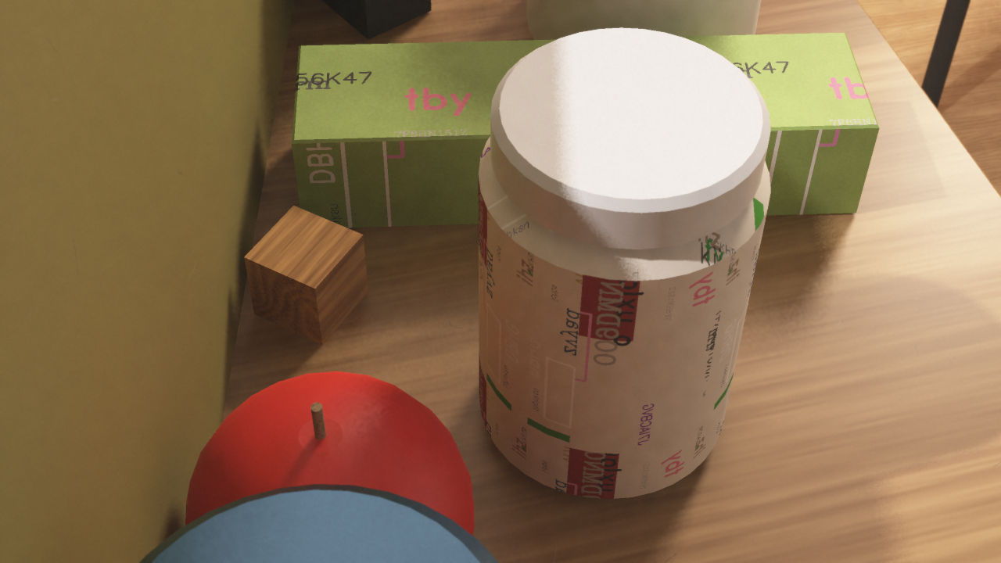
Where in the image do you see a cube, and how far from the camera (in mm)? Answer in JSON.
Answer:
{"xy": [307, 274], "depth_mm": 394}

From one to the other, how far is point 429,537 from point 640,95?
0.12 meters

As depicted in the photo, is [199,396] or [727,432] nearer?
[199,396]

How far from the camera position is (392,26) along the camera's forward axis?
1.670ft

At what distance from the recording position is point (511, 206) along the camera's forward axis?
1.033ft

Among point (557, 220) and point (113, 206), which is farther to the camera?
point (557, 220)

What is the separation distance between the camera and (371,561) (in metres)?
0.23

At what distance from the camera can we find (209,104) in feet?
1.21

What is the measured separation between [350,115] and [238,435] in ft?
0.45

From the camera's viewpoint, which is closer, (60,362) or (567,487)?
(60,362)

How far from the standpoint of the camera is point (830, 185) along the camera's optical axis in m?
0.44

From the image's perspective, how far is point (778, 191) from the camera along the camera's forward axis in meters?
0.44

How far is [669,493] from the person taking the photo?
1.230 feet

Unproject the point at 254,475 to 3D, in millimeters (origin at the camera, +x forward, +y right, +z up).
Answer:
(306, -54, -42)

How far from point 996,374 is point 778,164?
89mm

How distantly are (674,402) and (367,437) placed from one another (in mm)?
78

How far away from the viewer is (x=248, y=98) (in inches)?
16.78

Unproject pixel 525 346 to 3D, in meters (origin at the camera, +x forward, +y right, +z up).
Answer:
(0.334, 0.006, -0.016)
